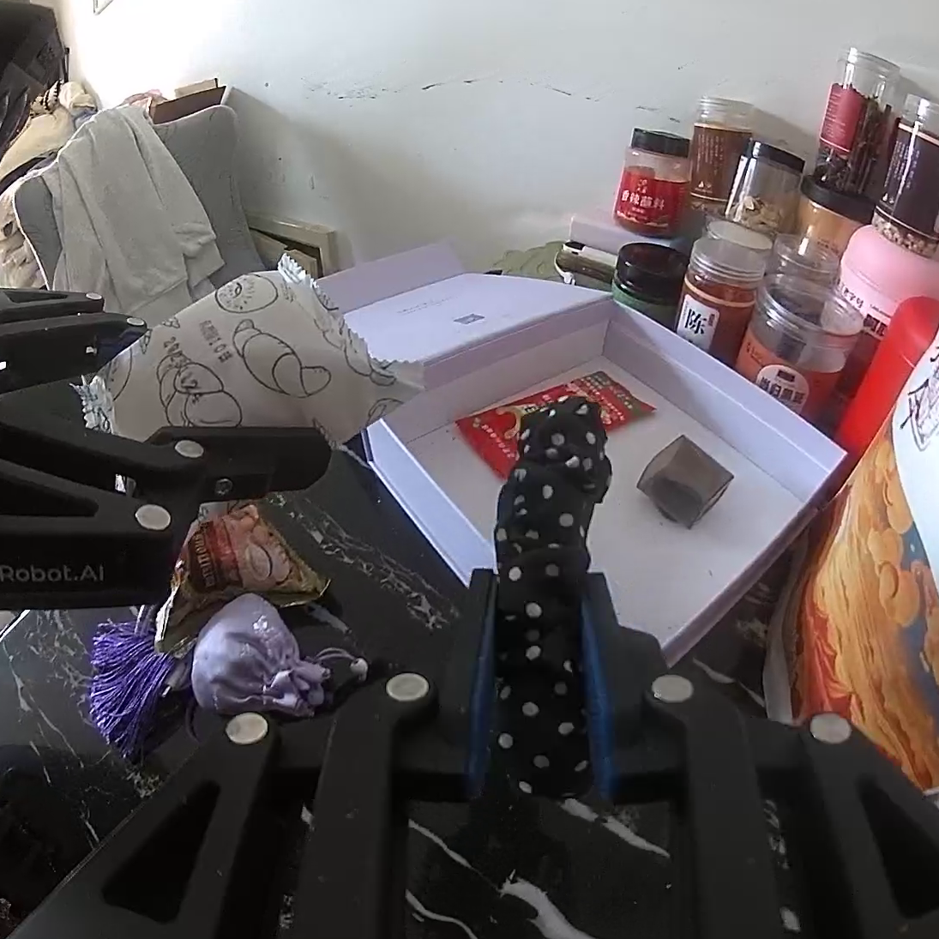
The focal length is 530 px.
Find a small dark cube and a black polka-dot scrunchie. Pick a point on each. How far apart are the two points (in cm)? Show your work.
Small dark cube: pixel (684, 489), depth ≈ 30.8 cm
Black polka-dot scrunchie: pixel (551, 540), depth ≈ 11.6 cm
Gap across the image ≈ 8.7 cm
Depth gap = 30.8 - 11.6 = 19.2 cm
Straight-line distance = sqrt(gap across the image^2 + depth gap^2) = sqrt(8.7^2 + 19.2^2) = 21.1 cm
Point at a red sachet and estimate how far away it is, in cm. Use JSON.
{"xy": [490, 436], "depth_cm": 36.0}
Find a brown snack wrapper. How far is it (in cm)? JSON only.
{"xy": [238, 557], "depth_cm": 23.6}
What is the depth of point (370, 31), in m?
0.578
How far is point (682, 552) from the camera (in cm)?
30.8
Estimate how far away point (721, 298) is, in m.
0.368
